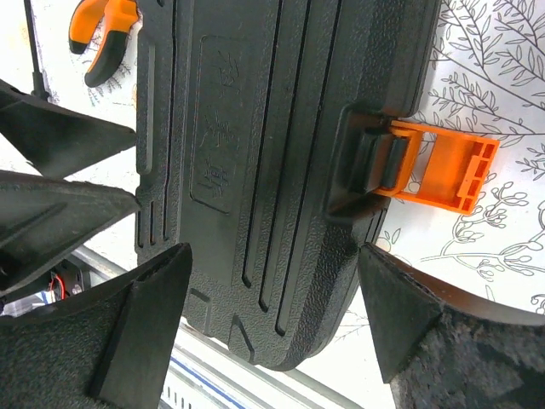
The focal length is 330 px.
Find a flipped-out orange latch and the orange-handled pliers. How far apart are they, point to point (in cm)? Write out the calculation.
Flipped-out orange latch: at (461, 159), depth ≈ 15.6 cm
Orange-handled pliers: at (120, 13), depth ≈ 25.3 cm
Gap across the image ≈ 24.2 cm
Depth gap = 25.3 - 15.6 = 9.7 cm
Straight-line distance = √(gap across the image² + depth gap²) = √(24.2² + 9.7²) = 26.1 cm
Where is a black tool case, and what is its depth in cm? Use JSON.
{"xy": [252, 87], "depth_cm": 13.9}
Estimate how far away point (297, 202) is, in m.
0.137
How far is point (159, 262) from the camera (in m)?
0.115
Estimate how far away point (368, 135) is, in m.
0.131
